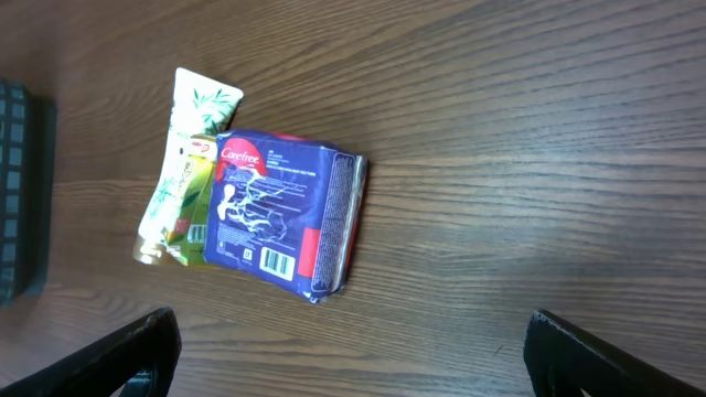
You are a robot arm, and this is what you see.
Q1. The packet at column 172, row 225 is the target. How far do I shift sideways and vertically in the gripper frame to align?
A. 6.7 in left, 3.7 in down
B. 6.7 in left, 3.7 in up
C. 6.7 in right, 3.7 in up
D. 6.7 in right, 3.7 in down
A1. A

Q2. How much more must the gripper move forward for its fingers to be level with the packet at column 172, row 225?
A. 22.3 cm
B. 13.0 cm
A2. A

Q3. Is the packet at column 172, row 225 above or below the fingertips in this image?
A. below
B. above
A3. B

